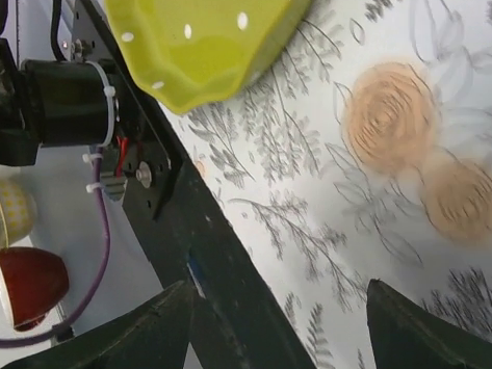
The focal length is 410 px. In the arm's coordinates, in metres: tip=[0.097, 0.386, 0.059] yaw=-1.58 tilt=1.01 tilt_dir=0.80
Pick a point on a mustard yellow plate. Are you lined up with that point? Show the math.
Mustard yellow plate: at (196, 42)
Spot straight below the gripper: (356, 266)
Offset right in the image: about -0.102 m
Offset up in the image: about 0.104 m
Image right, in the arm's axes = (cos(yaw), sin(yaw)) = (cos(-1.58), sin(-1.58)) = (-0.009, -1.000)
Image up, in the arm's axes = (-sin(yaw), cos(yaw)) = (1.000, -0.009)
Move = offset right * image right + offset up * image up = -0.102 * (-0.009, -1.000) + 0.104 * (1.000, -0.009) = (0.105, 0.101) m
New position = tip + move = (0.097, 0.386) + (0.105, 0.101) = (0.202, 0.487) m
Distance to move = sqrt(0.105^2 + 0.101^2) = 0.146 m
Lined up (within 0.02 m)? 0.146 >= 0.02, so no
